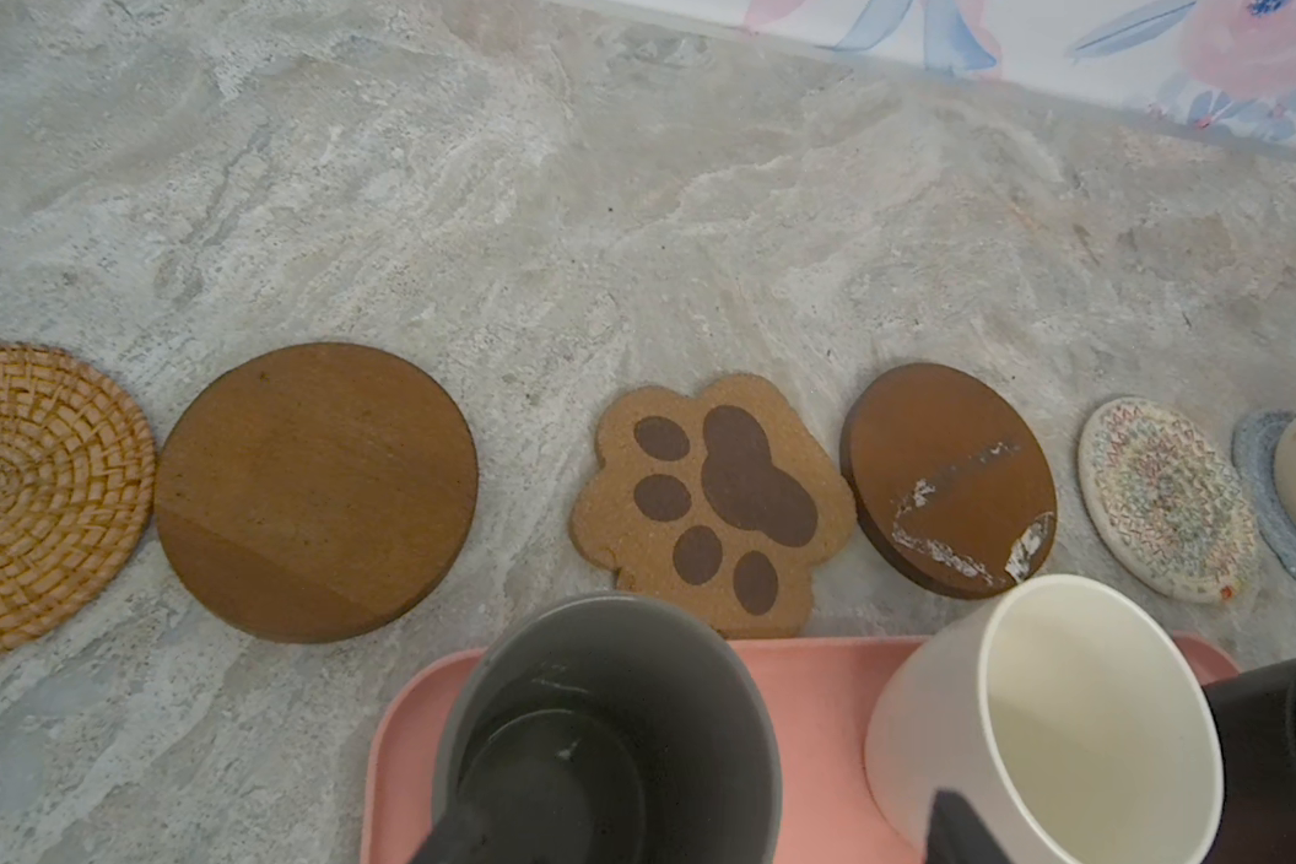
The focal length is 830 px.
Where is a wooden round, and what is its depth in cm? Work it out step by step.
Position in the image: (314, 474)
Edges: (316, 344), (316, 641)
Apparent size = 641 − 344 = 297 px
True size ≈ 10.6 cm
Distance from the camera = focal length × true size / apparent size = 830 × 10.6 / 297 = 29.6 cm
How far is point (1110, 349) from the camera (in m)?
0.46
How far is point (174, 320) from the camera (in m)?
0.32
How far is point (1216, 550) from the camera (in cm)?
40.7
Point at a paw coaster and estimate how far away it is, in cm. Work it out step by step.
Position in the image: (716, 500)
Edges: (596, 440), (839, 549)
Apparent size = √((839 − 596)² + (549 − 440)²) = 266 px
True size ≈ 11.1 cm
Distance from the camera = focal length × true size / apparent size = 830 × 11.1 / 266 = 34.6 cm
